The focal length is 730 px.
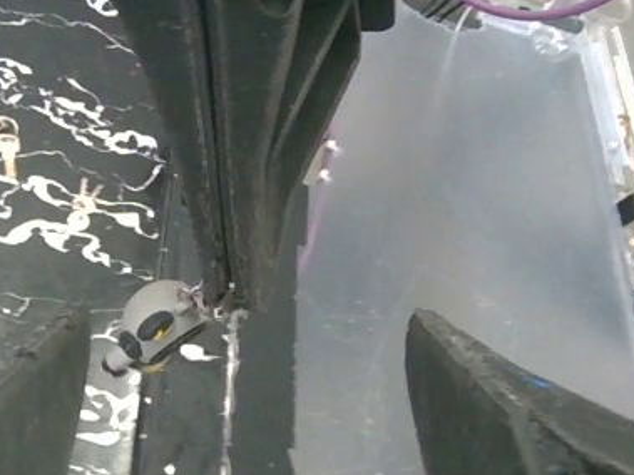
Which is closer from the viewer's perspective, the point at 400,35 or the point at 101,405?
the point at 101,405

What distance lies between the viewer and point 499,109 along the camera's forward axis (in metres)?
0.845

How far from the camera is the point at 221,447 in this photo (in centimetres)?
53.3

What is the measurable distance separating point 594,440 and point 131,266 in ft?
1.696

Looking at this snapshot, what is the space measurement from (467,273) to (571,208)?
183mm

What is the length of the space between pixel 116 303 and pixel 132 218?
78mm

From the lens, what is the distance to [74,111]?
612 millimetres

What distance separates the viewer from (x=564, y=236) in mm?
793

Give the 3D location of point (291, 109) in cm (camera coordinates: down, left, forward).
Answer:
(-3.0, 0.6, 16.8)

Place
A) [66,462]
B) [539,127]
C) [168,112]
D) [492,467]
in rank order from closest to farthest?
[492,467] → [66,462] → [168,112] → [539,127]

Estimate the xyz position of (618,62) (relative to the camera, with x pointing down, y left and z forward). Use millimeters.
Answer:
(-233, -398, 996)

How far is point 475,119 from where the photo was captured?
2.691 ft

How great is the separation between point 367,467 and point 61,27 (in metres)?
0.469

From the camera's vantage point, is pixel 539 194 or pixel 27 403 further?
pixel 539 194

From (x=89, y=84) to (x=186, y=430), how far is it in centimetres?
31.6

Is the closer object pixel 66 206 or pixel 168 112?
pixel 168 112

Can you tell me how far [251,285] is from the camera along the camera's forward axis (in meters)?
0.172

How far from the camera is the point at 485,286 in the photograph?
71.1cm

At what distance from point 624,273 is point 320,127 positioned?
2.292 ft

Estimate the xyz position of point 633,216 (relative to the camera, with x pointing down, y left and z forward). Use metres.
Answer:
(-0.023, -0.348, 0.831)

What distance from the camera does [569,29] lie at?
0.970 meters

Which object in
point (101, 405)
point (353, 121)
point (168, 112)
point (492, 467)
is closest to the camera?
point (492, 467)

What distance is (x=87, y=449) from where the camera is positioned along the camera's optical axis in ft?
1.612
